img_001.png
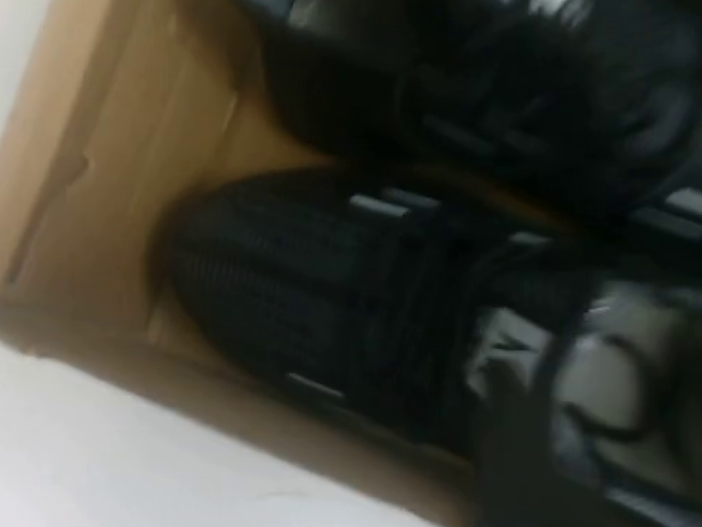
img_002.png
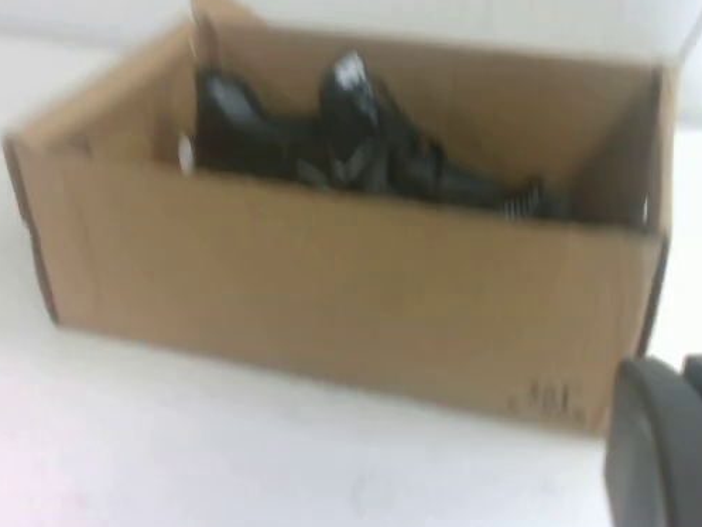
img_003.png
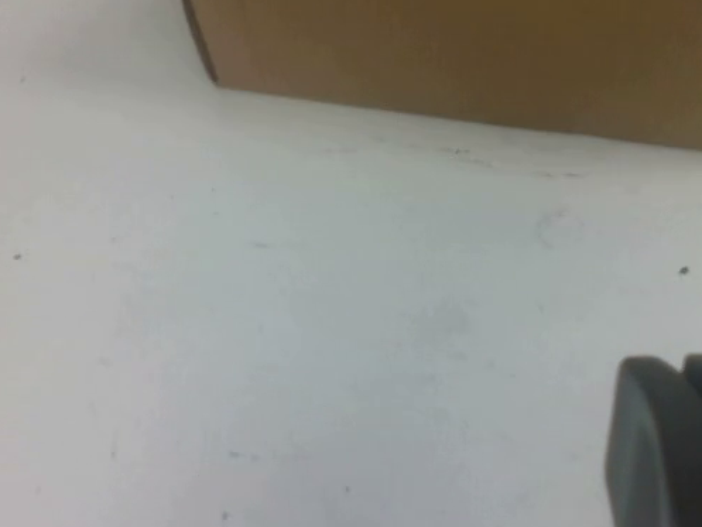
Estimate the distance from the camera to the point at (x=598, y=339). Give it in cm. 32.3 centimeters.
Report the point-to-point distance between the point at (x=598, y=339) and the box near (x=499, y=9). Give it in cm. 15.0 centimeters.
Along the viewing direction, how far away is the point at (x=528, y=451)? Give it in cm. 29.5 centimeters.
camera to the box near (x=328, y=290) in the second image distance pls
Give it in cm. 42.1 centimeters.
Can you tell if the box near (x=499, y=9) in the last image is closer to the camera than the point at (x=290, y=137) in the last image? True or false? True.
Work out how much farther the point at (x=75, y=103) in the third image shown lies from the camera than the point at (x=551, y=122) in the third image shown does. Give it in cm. 10.9 centimeters.
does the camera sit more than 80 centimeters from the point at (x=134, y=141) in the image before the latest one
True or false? False.
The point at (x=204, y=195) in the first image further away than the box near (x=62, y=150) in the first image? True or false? True.
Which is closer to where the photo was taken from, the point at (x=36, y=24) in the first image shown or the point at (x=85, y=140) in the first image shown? The point at (x=85, y=140) in the first image shown.
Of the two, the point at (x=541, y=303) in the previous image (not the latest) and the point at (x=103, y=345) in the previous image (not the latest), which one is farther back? The point at (x=103, y=345) in the previous image (not the latest).
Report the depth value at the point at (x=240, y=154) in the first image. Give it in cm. 37.9 centimeters.
